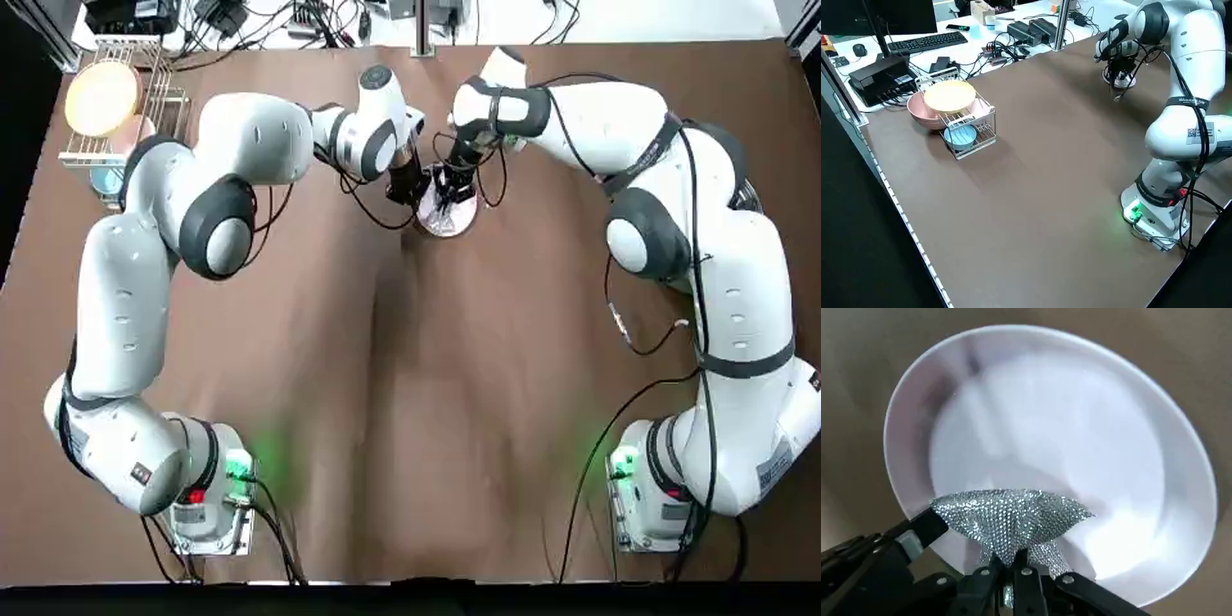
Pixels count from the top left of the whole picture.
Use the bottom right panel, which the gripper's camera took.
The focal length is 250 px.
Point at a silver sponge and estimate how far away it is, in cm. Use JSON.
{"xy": [1008, 516], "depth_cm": 12.3}
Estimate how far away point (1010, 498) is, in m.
0.123
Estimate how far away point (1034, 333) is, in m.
0.095
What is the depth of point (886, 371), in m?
0.158
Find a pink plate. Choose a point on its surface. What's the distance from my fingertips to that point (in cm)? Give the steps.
Where the fingertips would meet: pixel (1013, 550), depth: about 15.6 cm
Pink plate: pixel (1077, 437), depth: about 13.1 cm
Forward = object depth - fingertip depth = 13.1 - 15.6 = -2.5 cm
Right of the fingertips: about 3.5 cm
Down from the fingertips: about -6.8 cm
Distance = sqrt(forward^2 + right^2 + down^2) = sqrt((-2.5)^2 + 3.5^2 + (-6.8)^2) = 8.0 cm
